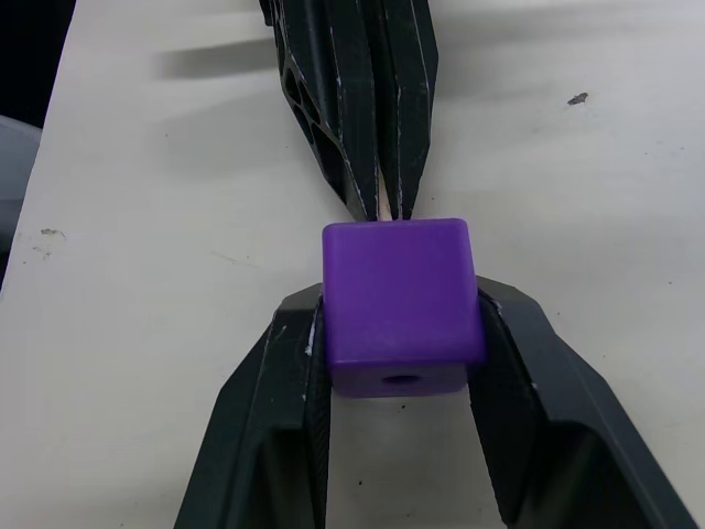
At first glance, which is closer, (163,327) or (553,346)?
(553,346)

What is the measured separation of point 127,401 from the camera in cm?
9.4

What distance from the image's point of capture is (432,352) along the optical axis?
0.07 metres

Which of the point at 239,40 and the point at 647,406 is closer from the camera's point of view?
the point at 647,406

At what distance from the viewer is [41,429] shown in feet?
0.30

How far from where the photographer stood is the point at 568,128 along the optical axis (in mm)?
124

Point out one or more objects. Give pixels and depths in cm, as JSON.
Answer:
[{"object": "purple block", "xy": [401, 303], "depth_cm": 7.6}]

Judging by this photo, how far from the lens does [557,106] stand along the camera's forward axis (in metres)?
0.13

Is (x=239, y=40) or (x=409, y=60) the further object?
(x=239, y=40)

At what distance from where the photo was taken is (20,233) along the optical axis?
0.375 feet

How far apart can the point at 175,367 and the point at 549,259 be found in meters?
0.09

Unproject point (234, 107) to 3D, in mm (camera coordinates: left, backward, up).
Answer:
(36, -131, 47)

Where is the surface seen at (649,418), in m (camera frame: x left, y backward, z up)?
(-0.062, -0.089, -0.033)

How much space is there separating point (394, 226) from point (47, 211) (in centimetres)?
9.8

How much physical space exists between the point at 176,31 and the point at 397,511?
15.6cm

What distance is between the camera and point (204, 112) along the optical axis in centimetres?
13.0

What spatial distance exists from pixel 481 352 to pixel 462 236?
0.072ft

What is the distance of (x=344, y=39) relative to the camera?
0.297ft
